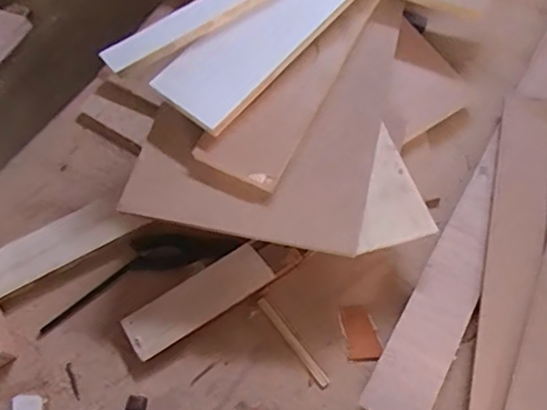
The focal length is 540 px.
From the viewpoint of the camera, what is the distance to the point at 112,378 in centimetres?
70.3

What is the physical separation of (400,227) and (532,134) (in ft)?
0.86

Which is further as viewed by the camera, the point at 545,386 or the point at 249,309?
the point at 249,309

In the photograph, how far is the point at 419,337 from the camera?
2.172 ft

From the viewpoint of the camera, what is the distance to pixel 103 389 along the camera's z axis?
69.7 cm

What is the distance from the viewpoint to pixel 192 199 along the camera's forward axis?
27.84 inches

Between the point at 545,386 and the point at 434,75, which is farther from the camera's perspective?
the point at 434,75

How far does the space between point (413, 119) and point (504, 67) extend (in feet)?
0.58

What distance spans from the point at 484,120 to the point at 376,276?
11.43 inches

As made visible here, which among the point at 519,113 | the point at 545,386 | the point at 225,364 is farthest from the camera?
the point at 519,113

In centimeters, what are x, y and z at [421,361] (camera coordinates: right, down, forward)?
(18.3, 19.3, 65.2)

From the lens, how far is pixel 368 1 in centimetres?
81.1

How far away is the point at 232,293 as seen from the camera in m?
0.72

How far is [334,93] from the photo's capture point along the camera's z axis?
2.491ft

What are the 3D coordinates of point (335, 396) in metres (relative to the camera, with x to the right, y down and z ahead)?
(0.076, 0.235, 0.660)

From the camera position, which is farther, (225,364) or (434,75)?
(434,75)

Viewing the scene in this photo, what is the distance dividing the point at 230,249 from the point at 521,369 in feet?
1.30

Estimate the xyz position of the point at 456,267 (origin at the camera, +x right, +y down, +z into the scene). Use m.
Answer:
(0.239, 0.082, 0.692)

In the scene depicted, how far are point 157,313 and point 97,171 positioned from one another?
0.820 ft

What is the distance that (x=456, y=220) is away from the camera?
2.348ft

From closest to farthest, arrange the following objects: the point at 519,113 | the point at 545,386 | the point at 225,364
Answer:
the point at 545,386 < the point at 225,364 < the point at 519,113

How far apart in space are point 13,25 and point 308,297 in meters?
1.52

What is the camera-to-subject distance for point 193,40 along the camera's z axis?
76.6 centimetres
